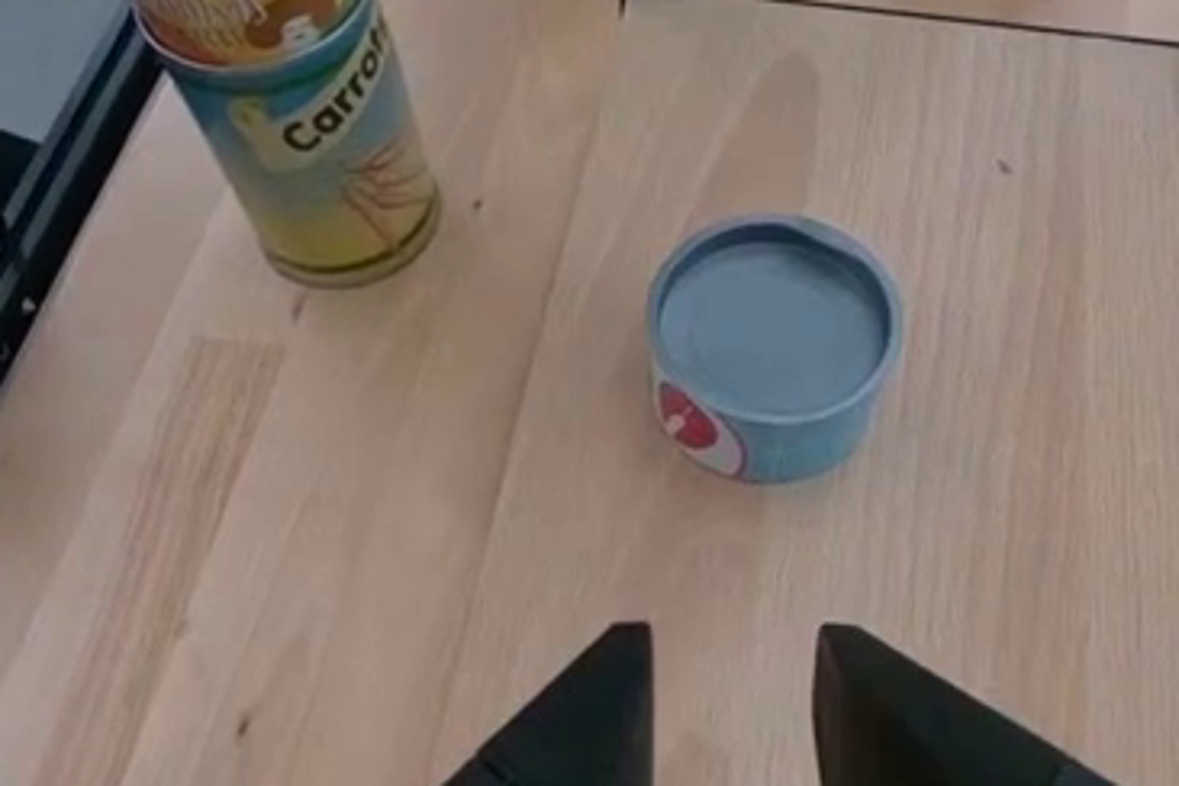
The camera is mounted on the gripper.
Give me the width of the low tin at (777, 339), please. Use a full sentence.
To fit around the low tin at (777, 339), the fingers should spread 6.2 cm.

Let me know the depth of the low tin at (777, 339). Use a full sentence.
The distance from the camera to the low tin at (777, 339) comes out to 27.1 cm.

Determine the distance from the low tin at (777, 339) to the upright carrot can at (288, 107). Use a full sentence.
The real-world distance between the low tin at (777, 339) and the upright carrot can at (288, 107) is approximately 15.6 cm.

